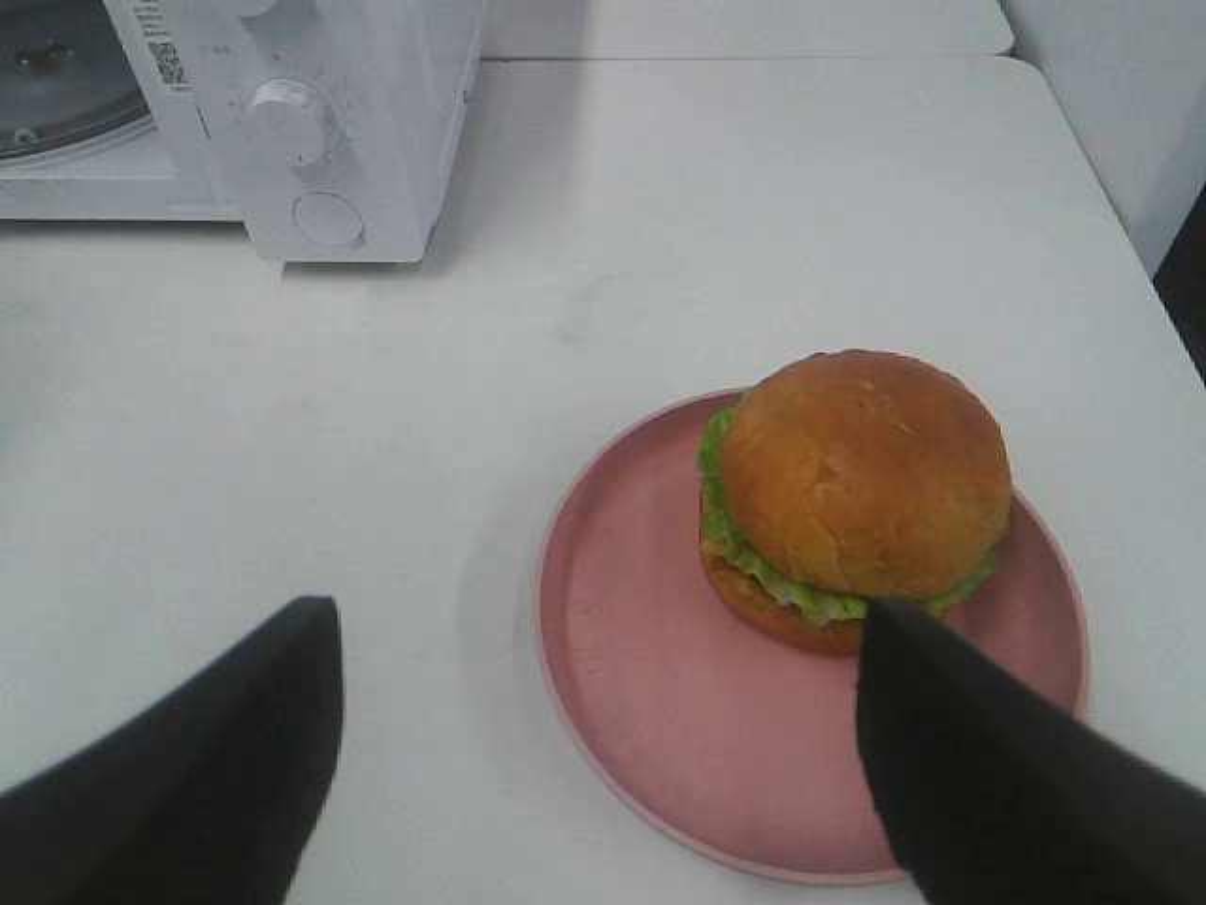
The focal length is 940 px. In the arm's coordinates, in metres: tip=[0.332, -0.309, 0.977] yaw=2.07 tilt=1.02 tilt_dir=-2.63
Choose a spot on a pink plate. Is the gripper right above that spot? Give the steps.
Pink plate: at (641, 660)
Going straight down, the gripper lands: below the image
Error right in the image ≈ 0.014 m
Error up in the image ≈ 0.102 m
Image right, in the arm's axes = (cos(yaw), sin(yaw)) = (cos(2.07), sin(2.07)) = (-0.479, 0.878)
Image up, in the arm's axes = (-sin(yaw), cos(yaw)) = (-0.878, -0.479)
Move = error right × image right + error up × image up = 0.014 × (-0.479, 0.878) + 0.102 × (-0.878, -0.479) = (-0.096, -0.037) m
Target = tip + move = (0.332, -0.309) + (-0.096, -0.037) = (0.236, -0.346) m
Length of the move = √((-0.096)² + (-0.037)²) = 0.103 m
Lined up (within 0.02 m)? 0.103 ≥ 0.02, so no
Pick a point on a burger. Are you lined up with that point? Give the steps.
Burger: at (858, 491)
Going straight down, the gripper lands: below the image
Error right in the image ≈ 0.083 m
Error up in the image ≈ 0.117 m
Image right, in the arm's axes = (cos(yaw), sin(yaw)) = (cos(2.07), sin(2.07)) = (-0.479, 0.878)
Image up, in the arm's axes = (-sin(yaw), cos(yaw)) = (-0.878, -0.479)
Move = error right × image right + error up × image up = 0.083 × (-0.479, 0.878) + 0.117 × (-0.878, -0.479) = (-0.142, 0.017) m
Target = tip + move = (0.332, -0.309) + (-0.142, 0.017) = (0.190, -0.292) m
Length of the move = √((-0.142)² + 0.017²) = 0.143 m
Lined up (within 0.02 m)? 0.143 ≥ 0.02, so no
